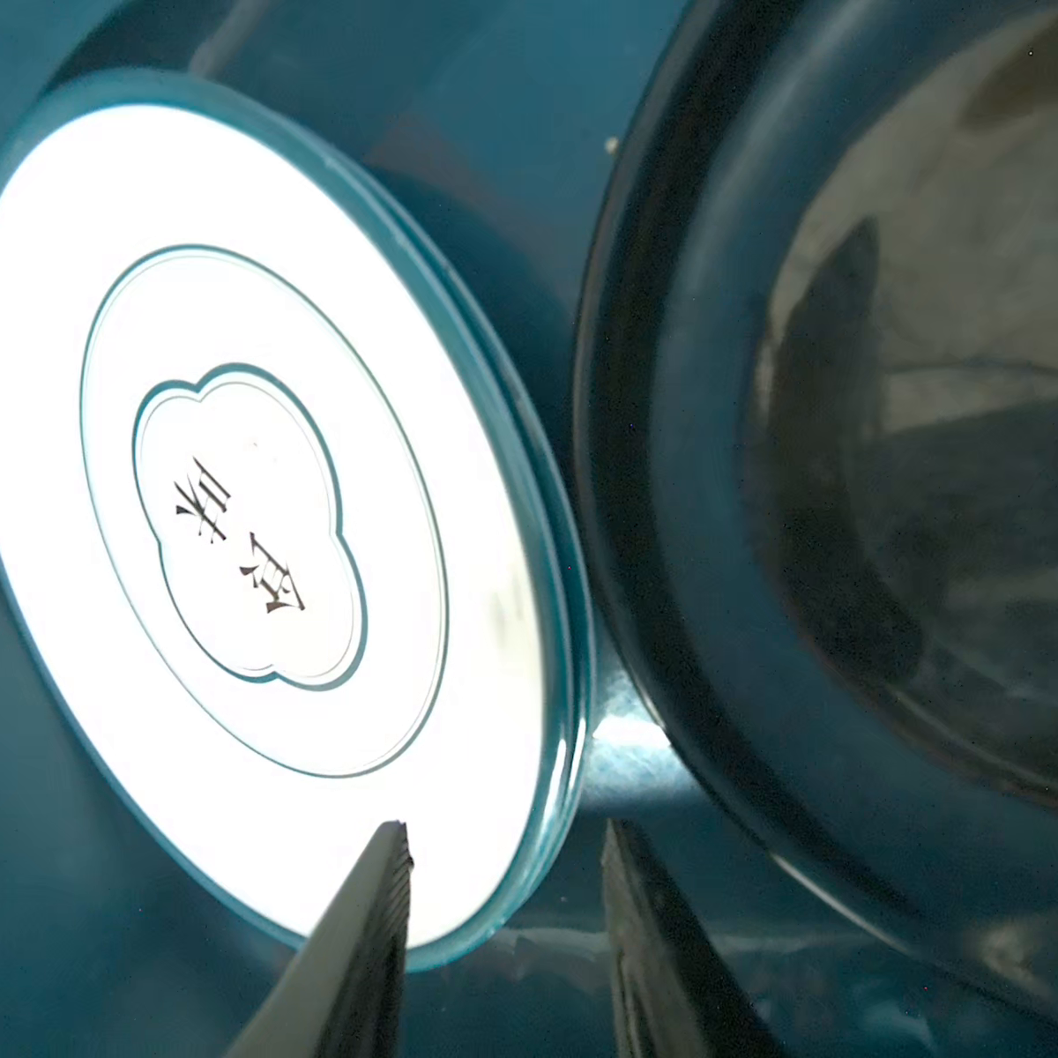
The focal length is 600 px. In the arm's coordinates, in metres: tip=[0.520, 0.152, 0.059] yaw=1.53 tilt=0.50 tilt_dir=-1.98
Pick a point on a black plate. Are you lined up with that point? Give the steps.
Black plate: at (963, 459)
Going straight down, the gripper lands at: (533, 794)
Gap right in the picture ≈ 0.054 m
Gap up in the picture ≈ 0.059 m
Picture right, in the arm's axes = (cos(yaw), sin(yaw)) = (cos(1.53), sin(1.53)) = (0.041, 0.999)
Picture up, in the arm's axes = (-sin(yaw), cos(yaw)) = (-0.999, 0.041)
Move = gap right × picture right + gap up × picture up = 0.054 × (0.041, 0.999) + 0.059 × (-0.999, 0.041) = (-0.057, 0.056) m
Goal = tip + move = (0.520, 0.152) + (-0.057, 0.056) = (0.463, 0.208) m
Distance to move = √((-0.057)² + 0.056²) = 0.080 m
Lined up (within 0.02 m)? 0.080 ≥ 0.02, so no
